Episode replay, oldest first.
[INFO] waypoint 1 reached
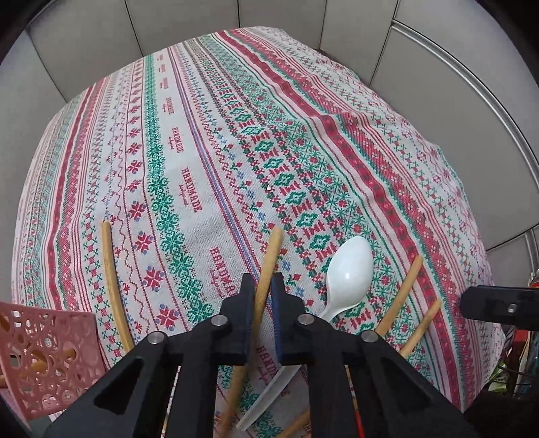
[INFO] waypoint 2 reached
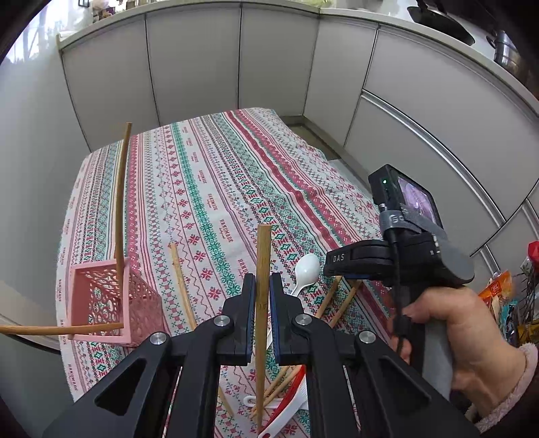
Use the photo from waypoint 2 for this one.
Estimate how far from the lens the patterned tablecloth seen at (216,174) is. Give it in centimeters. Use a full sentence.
The patterned tablecloth seen at (216,174) is at a depth of 38.2 cm.
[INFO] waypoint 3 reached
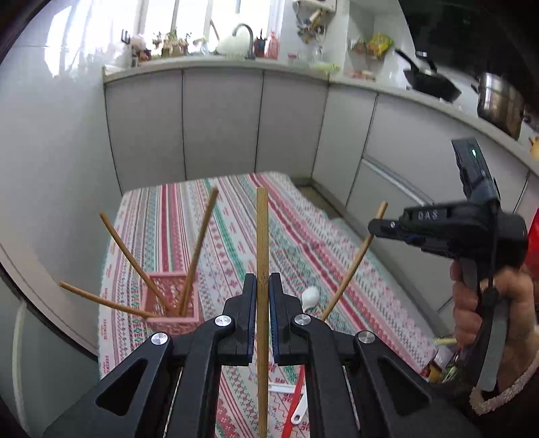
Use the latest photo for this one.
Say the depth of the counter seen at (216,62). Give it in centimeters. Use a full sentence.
The photo places the counter seen at (216,62) at a depth of 73.0 cm.
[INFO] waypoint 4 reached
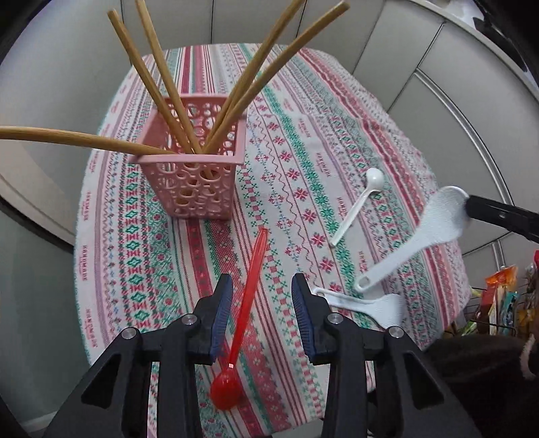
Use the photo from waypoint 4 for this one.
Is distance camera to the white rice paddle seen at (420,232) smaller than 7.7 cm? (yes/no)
No
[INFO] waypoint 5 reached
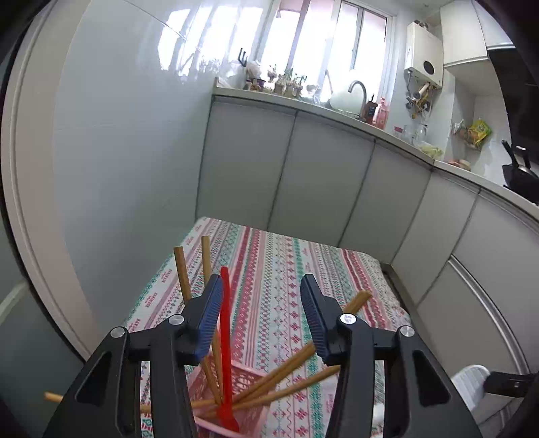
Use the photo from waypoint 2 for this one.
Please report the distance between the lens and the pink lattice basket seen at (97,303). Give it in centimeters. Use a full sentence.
From where the picture was taken, the pink lattice basket seen at (97,303) is about 16.7 cm away.
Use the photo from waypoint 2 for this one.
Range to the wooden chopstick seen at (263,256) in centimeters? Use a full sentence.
As far as I can tell, the wooden chopstick seen at (263,256) is 11.4 cm from the camera.
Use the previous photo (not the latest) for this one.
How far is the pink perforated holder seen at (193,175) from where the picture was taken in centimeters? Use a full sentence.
The pink perforated holder seen at (193,175) sits 14.0 cm from the camera.
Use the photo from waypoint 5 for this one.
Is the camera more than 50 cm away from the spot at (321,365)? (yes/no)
No
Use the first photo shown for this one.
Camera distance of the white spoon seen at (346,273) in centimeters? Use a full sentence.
From where the picture was taken, the white spoon seen at (346,273) is about 12.0 cm away.
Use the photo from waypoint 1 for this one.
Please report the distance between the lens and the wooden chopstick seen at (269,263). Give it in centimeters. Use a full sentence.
Measured from the camera, the wooden chopstick seen at (269,263) is 13.1 cm away.
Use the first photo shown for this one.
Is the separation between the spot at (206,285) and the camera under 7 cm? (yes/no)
No
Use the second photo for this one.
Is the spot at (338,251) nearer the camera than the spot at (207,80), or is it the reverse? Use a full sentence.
Depth-wise, of the spot at (338,251) and the spot at (207,80), the nearer is the spot at (338,251).
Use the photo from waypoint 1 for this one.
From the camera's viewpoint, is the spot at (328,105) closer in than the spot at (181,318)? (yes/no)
No
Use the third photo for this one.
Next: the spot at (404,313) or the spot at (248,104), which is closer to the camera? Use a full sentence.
Of the two, the spot at (404,313) and the spot at (248,104), the one nearest the camera is the spot at (404,313).
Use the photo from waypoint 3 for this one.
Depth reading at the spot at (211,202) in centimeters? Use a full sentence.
The camera sees the spot at (211,202) at a depth of 24.2 cm.
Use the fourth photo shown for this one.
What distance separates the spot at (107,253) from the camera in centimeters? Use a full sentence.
The spot at (107,253) has a depth from the camera of 17.6 cm.
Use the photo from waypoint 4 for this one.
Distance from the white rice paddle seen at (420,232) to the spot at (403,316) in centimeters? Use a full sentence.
The 3D distance between the spot at (403,316) and the white rice paddle seen at (420,232) comes to 13.2 cm.
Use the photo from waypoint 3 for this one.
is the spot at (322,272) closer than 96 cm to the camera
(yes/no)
Yes
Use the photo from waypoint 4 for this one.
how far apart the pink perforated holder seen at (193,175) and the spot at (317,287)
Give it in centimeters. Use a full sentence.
Taking depth into account, the pink perforated holder seen at (193,175) and the spot at (317,287) are 15.9 cm apart.
